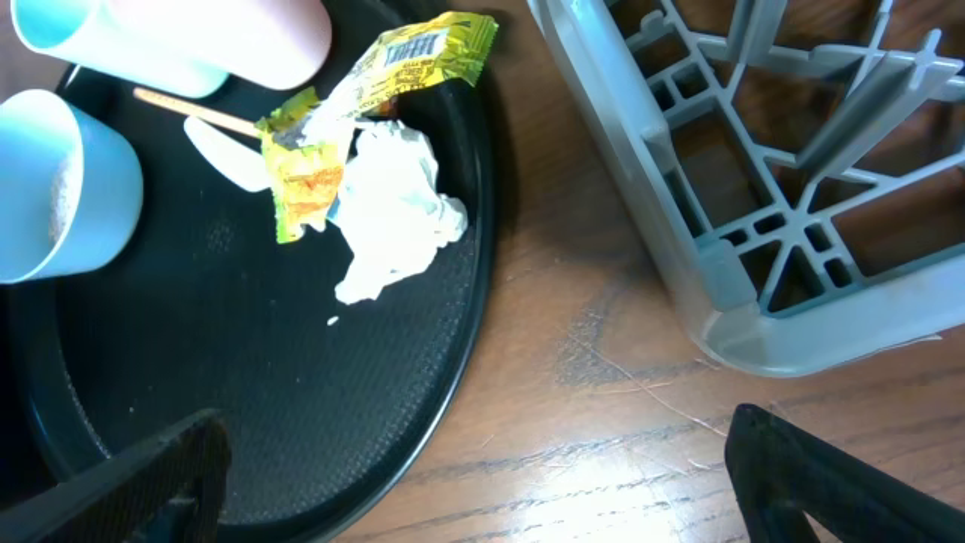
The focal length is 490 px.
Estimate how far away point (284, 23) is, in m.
0.233
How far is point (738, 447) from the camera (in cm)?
9.3
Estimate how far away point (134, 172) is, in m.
0.308
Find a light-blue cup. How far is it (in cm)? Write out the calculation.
Location: (49, 130)
Edge pixels: (71, 106), (71, 273)
Apparent size = 273 - 106 = 167 px
True size ~ 9.8 cm
Distance from the camera = focal length * true size / apparent size = 490 * 9.8 / 167 = 28.8 cm
